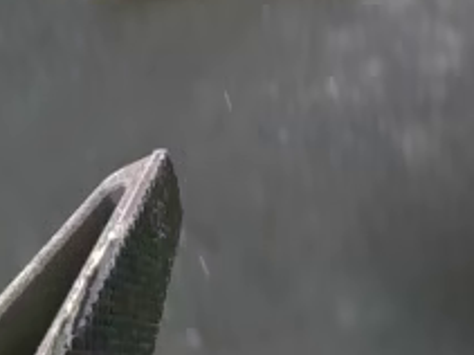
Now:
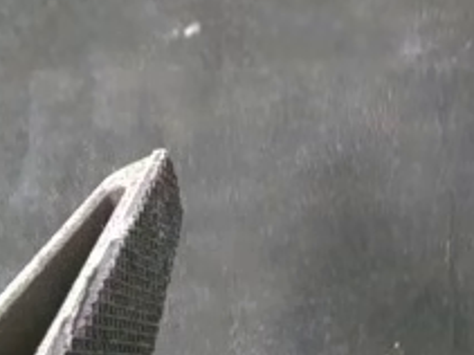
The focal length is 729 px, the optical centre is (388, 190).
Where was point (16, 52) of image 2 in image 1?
out of view
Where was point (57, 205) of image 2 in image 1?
out of view
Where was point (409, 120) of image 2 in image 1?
out of view
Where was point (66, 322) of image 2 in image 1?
on the gripper
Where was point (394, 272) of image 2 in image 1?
out of view
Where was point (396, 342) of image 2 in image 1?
out of view
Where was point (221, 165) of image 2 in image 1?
out of view
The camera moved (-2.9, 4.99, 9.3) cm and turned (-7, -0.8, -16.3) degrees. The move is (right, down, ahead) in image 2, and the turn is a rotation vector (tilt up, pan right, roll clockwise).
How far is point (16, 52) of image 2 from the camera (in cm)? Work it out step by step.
Same point in image 1: out of view, so can't triangulate
Estimated depth ≈ 23.1 cm
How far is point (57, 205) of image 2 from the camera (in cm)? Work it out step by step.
Same point in image 1: out of view, so can't triangulate
Estimated depth ≈ 21.3 cm
